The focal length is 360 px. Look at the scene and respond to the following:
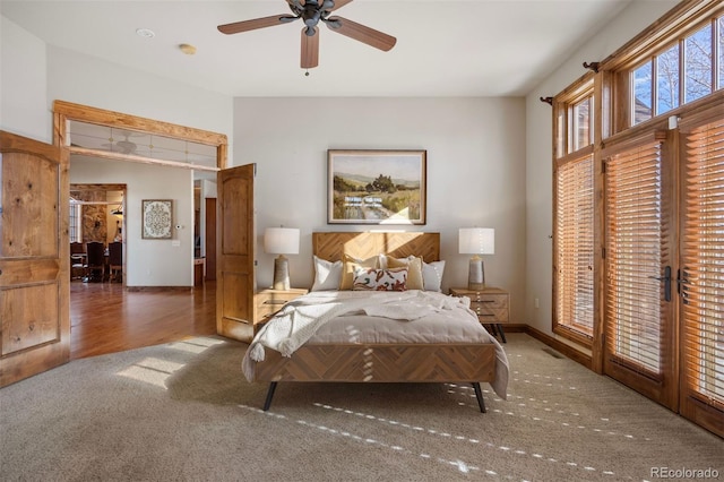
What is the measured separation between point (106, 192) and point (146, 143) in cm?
808

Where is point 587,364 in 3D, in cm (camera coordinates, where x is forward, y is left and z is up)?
(354, -220, -121)

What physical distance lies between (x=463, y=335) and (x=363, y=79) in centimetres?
332

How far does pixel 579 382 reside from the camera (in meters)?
3.16

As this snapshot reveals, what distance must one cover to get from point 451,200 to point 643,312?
2613 millimetres

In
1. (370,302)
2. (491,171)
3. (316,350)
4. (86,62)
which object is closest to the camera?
(316,350)

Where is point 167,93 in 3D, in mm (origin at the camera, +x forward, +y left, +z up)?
(4480, 2388, 1817)

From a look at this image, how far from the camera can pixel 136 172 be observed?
8.34 meters

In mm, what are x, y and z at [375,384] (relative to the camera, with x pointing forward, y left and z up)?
(3090, -110, -1215)

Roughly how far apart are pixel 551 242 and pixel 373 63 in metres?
2.94

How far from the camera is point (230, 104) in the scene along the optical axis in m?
5.05

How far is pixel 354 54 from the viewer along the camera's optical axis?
3855 millimetres

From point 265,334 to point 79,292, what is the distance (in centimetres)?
746

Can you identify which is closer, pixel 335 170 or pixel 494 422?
pixel 494 422

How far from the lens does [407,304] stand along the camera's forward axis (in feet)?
10.2

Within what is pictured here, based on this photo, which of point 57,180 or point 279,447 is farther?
point 57,180

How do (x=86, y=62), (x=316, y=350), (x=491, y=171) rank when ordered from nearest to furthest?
(x=316, y=350)
(x=86, y=62)
(x=491, y=171)

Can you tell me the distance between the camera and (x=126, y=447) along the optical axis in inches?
84.8

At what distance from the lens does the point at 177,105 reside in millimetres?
4555

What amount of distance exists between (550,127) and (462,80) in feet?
3.95

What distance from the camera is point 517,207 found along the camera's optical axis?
500 cm

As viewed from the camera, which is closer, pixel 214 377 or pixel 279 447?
pixel 279 447

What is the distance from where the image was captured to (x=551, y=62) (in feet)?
13.3
